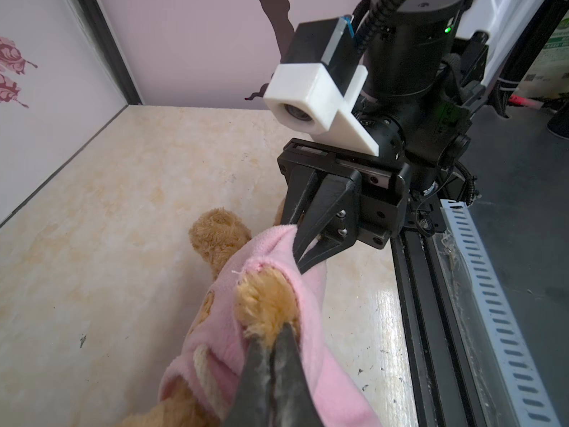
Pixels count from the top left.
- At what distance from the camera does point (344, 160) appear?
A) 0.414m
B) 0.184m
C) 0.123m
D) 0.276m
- B
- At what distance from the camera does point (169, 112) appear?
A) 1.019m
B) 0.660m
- B
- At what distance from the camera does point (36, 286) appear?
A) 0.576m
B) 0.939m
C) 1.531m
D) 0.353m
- D
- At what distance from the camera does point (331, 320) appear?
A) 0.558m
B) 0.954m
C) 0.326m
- C
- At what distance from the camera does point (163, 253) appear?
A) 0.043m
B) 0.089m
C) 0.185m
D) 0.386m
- D
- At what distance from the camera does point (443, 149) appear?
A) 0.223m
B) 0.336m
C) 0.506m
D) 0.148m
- B
